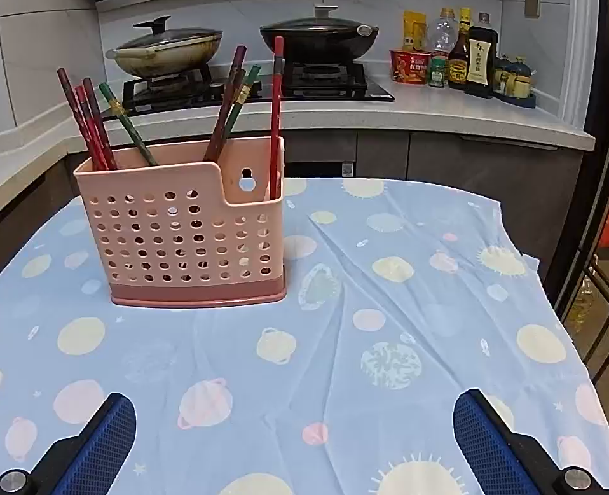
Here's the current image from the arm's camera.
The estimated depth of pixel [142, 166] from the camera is 355 millimeters.
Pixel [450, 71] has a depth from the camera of 1102 millimeters.
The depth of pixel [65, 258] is 442 millimeters.
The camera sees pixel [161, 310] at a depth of 366 millimeters.
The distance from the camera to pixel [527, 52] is 1031 millimeters.
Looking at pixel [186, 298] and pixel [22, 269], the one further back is pixel [22, 269].
